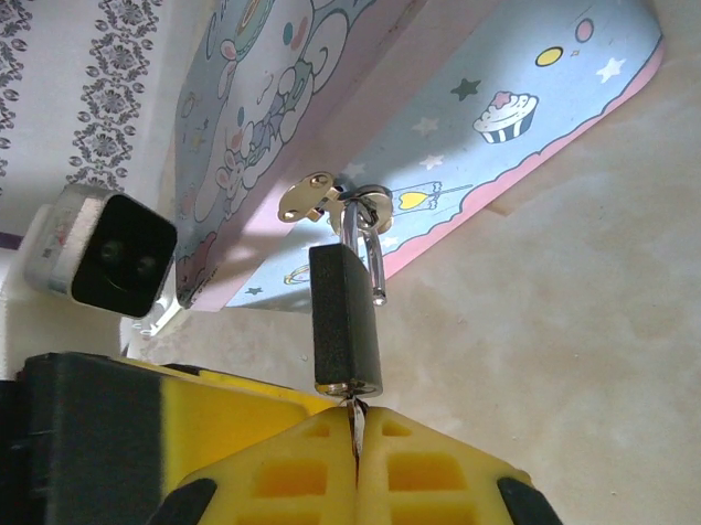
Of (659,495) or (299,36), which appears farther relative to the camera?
(299,36)

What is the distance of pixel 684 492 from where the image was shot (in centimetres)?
9.7

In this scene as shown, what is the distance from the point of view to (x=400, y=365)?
17.5 centimetres

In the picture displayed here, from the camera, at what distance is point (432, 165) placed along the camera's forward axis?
12.5cm

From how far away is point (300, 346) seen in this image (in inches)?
9.32

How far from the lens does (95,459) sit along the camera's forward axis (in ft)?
0.323

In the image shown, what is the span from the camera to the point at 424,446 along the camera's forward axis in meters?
0.073

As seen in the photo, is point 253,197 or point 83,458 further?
point 253,197

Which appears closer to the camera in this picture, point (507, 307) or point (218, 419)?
point (218, 419)

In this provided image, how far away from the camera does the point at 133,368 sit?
0.105 metres

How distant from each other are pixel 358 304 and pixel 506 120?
0.066m

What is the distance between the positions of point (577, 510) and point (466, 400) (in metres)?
0.044

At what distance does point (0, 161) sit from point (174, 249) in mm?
510

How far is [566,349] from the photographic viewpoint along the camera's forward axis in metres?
0.122

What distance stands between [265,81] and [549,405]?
131 mm

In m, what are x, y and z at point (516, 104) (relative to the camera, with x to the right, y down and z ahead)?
(0.043, -0.041, 0.110)

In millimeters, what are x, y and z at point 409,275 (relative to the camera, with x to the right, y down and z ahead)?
(24, 5, 178)
